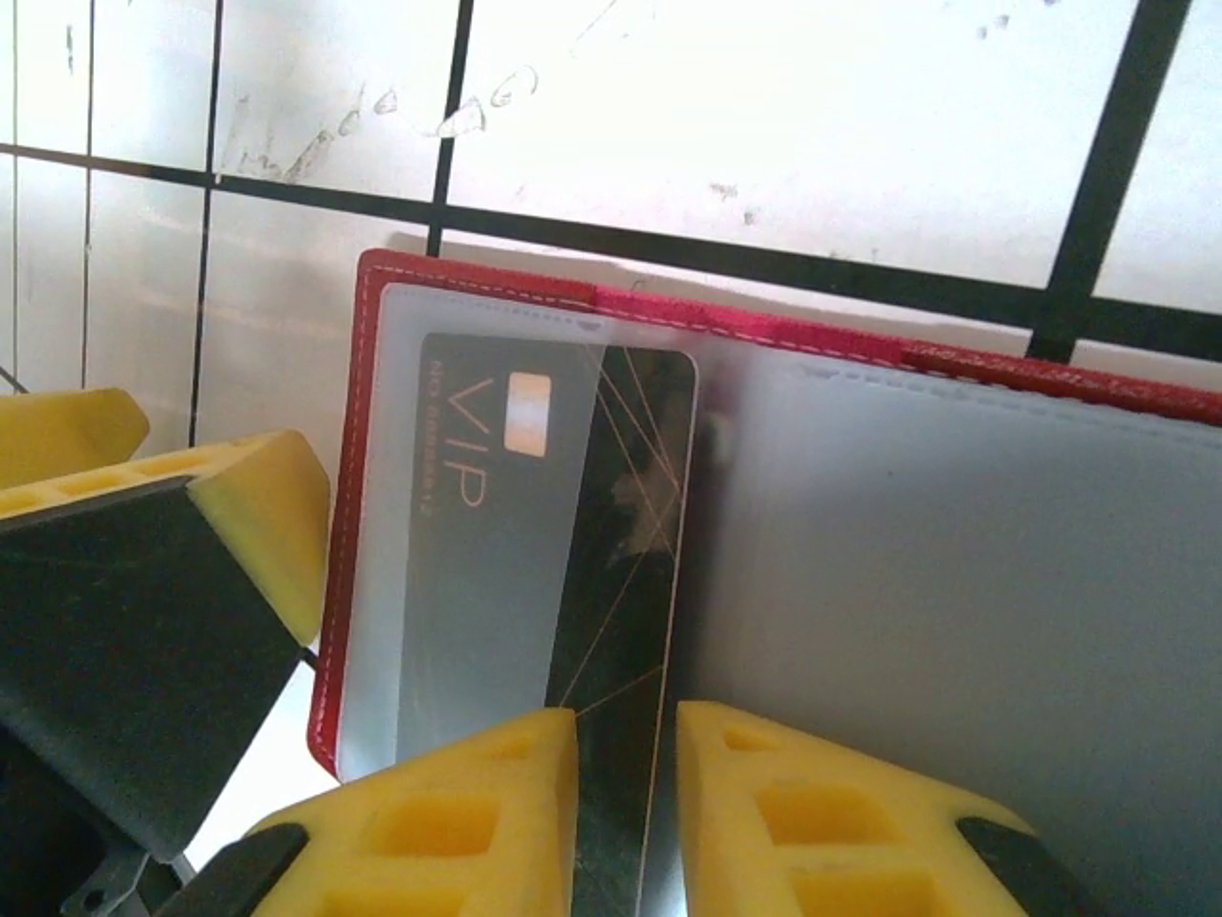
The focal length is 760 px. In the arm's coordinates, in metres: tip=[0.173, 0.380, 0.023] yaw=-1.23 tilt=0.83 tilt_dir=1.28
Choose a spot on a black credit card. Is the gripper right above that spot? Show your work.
Black credit card: pixel (642, 535)
Going straight down, the gripper lands at: (647, 735)
Gap right in the picture ~ 0.000 m
Gap up in the picture ~ 0.025 m
Picture right, in the arm's axes = (cos(yaw), sin(yaw)) = (cos(-1.23), sin(-1.23)) = (0.334, -0.942)
Picture up, in the arm's axes = (-sin(yaw), cos(yaw)) = (0.942, 0.334)
Move = gap right * picture right + gap up * picture up = 0.000 * (0.334, -0.942) + 0.025 * (0.942, 0.334) = (0.024, 0.008) m
New position = tip + move = (0.173, 0.380) + (0.024, 0.008) = (0.197, 0.388) m
Distance to move = sqrt(0.024**2 + 0.008**2) = 0.025 m
Lined up (within 0.02 m)? 0.025 >= 0.02, so no
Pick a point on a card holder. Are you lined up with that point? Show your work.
Card holder: pixel (957, 554)
Going straight down, the gripper lands at: (647, 735)
Gap right in the picture ~ 0.037 m
Gap up in the picture ~ 0.025 m
Picture right, in the arm's axes = (cos(yaw), sin(yaw)) = (cos(-1.23), sin(-1.23)) = (0.334, -0.942)
Picture up, in the arm's axes = (-sin(yaw), cos(yaw)) = (0.942, 0.334)
Move = gap right * picture right + gap up * picture up = 0.037 * (0.334, -0.942) + 0.025 * (0.942, 0.334) = (0.036, -0.027) m
New position = tip + move = (0.173, 0.380) + (0.036, -0.027) = (0.209, 0.353) m
Distance to move = sqrt(0.036**2 + (-0.027)**2) = 0.045 m
Lined up (within 0.02 m)? 0.045 >= 0.02, so no
